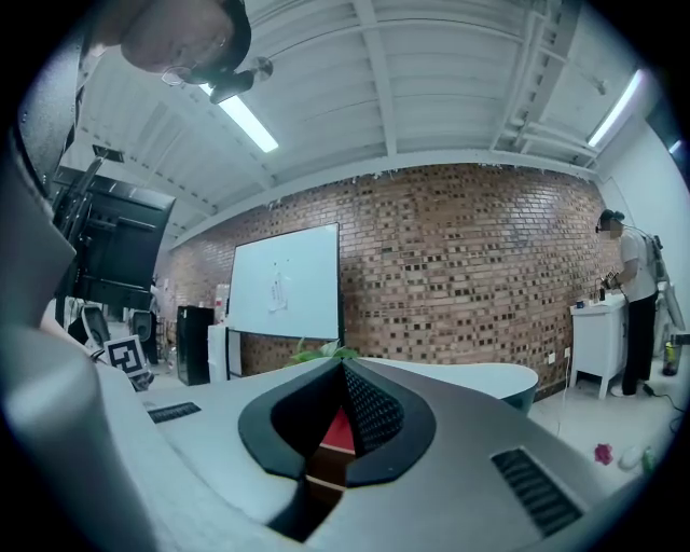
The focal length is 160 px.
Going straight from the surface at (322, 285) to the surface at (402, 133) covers 2.07 m.
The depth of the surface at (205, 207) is 2.54 m.
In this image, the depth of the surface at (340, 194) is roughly 1.78 m.
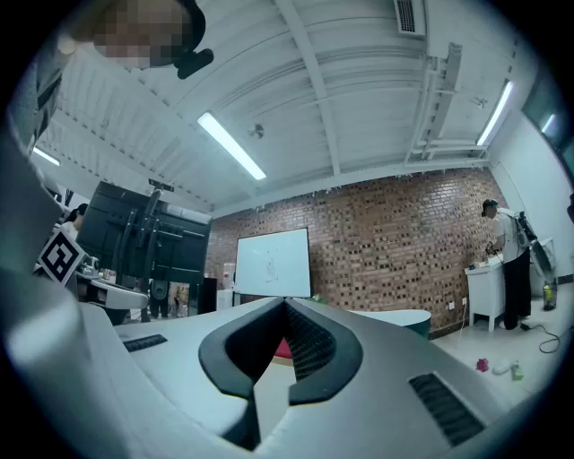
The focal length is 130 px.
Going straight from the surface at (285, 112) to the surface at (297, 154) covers 0.78 m.
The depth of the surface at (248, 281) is 1.99 m.
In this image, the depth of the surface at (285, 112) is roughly 1.49 m.
